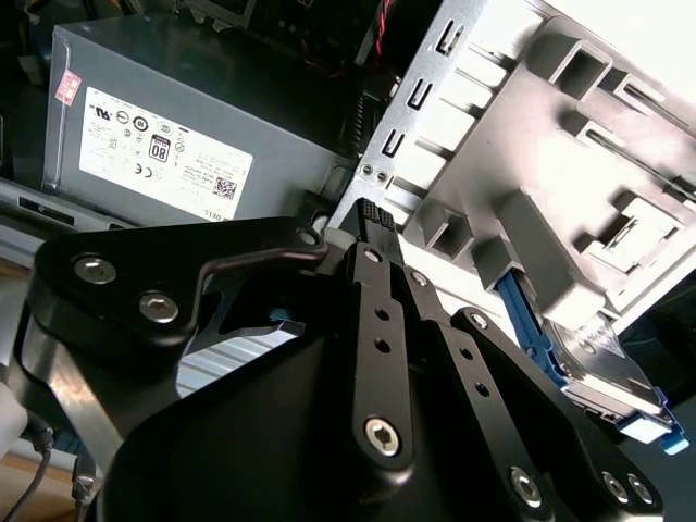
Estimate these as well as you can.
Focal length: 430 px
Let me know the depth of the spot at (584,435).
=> 88 millimetres
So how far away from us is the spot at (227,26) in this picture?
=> 277 millimetres
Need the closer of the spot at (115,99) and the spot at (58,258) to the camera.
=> The spot at (58,258)
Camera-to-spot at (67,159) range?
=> 207 millimetres
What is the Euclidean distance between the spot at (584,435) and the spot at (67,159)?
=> 236 millimetres
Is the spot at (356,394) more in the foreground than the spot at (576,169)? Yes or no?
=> Yes
